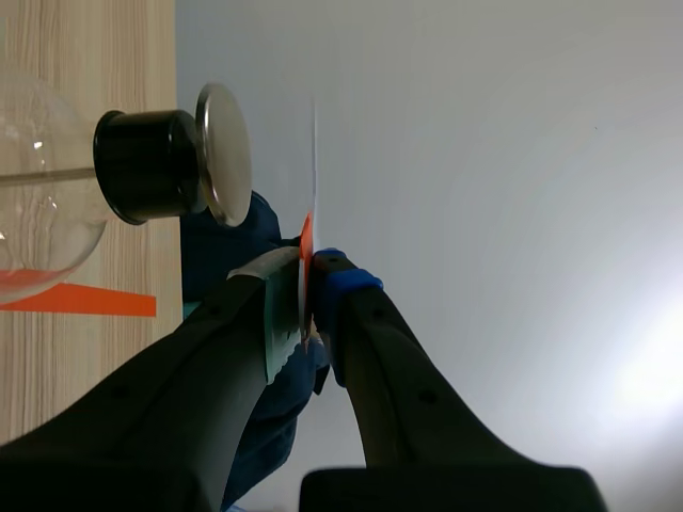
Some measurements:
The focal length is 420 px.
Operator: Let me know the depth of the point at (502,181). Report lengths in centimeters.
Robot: 94.6 centimeters
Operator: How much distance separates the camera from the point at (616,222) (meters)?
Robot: 1.010 meters
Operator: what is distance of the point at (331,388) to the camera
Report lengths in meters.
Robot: 1.352 meters
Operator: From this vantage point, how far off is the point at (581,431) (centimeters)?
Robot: 152.0 centimeters
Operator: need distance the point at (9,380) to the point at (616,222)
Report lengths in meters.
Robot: 1.160 meters
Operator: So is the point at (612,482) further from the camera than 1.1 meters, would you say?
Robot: Yes
